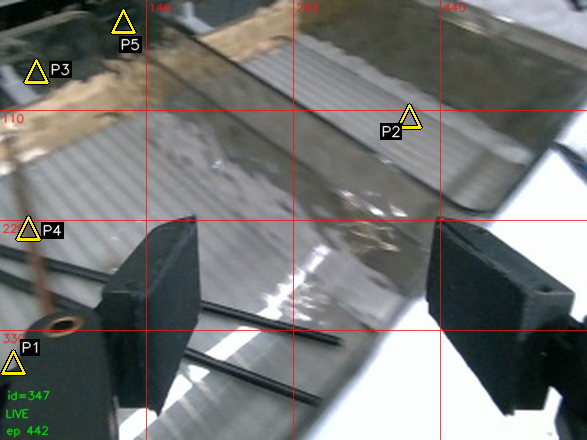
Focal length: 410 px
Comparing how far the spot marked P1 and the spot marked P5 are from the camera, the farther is the spot marked P5.
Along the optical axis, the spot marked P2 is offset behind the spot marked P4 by 9.7 centimeters.
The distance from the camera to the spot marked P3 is 25.0 centimeters.
